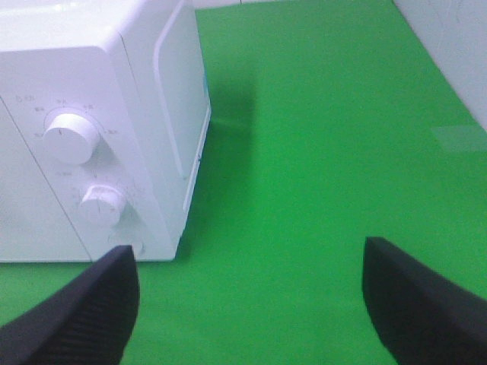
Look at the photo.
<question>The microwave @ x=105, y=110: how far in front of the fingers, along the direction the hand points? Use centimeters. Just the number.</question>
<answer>18.0</answer>
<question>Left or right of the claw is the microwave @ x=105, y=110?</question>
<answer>left</answer>
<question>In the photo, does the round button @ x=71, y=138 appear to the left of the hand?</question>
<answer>Yep</answer>
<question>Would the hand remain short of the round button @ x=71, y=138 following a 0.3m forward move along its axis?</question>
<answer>Nope</answer>
